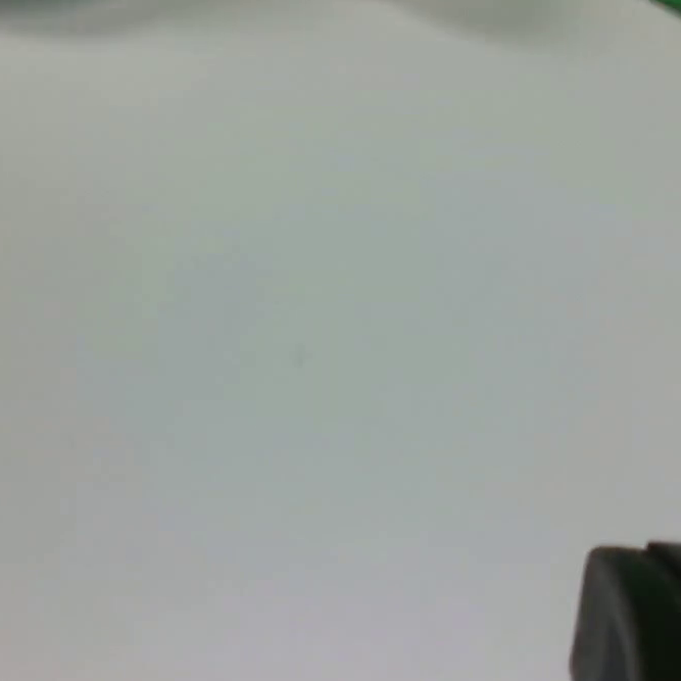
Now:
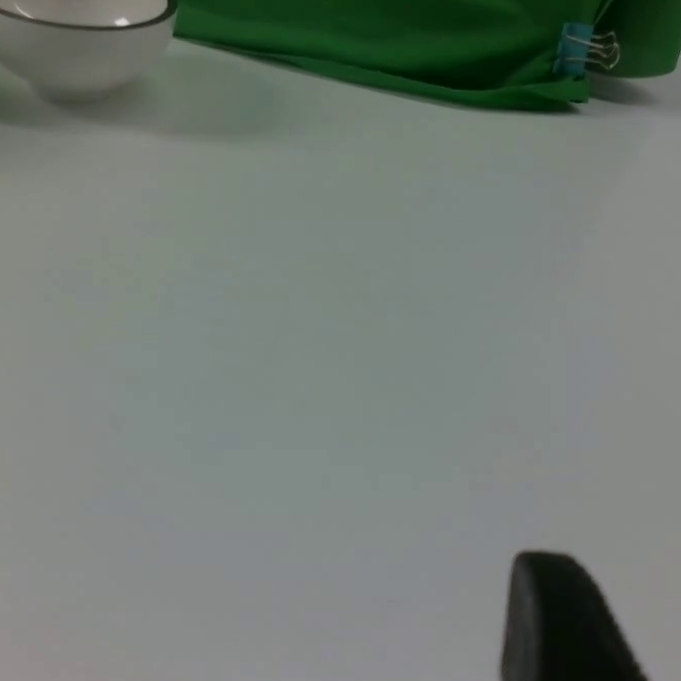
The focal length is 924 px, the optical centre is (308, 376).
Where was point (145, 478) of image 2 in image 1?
[318, 430]
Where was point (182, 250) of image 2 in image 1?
[408, 172]
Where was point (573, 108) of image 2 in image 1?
out of view
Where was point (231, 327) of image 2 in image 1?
[436, 278]
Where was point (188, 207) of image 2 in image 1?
[425, 119]
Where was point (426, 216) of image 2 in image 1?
[669, 189]
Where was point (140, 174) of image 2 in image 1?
[386, 64]
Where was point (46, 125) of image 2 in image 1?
out of view
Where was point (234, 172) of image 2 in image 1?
[482, 83]
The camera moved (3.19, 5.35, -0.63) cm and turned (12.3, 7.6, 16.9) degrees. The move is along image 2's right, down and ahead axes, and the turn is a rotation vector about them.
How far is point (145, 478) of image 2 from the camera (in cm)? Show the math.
Match in image 1: (318, 430)
Lens distortion: small
Corrected for the turn = (318, 430) rotated by (-12.3, -7.6, -16.9) degrees = (240, 646)
Disparity in y = 646 - 478 = 168 px
Pixels from centre = 646 - 376 = 270 px
Depth = (focal length × move down - pixels from centre × move ahead) / disparity = (924 × 5.35 - 270 × (-0.63)) / 168 = (4943.4 - (-170.1)) / 168 = 5113.5 / 168 = 30.4 cm
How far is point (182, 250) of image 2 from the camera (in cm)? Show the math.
Match in image 1: (408, 172)
Lens distortion: small
Corrected for the turn = (408, 172) rotated by (-12.3, -7.6, -16.9) degrees = (252, 369)
Disparity in y = 369 - 250 = 119 px
Pixels from centre = 369 - 376 = -7 px
Depth = (focal length × move down - pixels from centre × move ahead) / disparity = (924 × 5.35 - (-7) × (-0.63)) / 119 = (4943.4 - 4.41) / 119 = 4938.99 / 119 = 41.5 cm
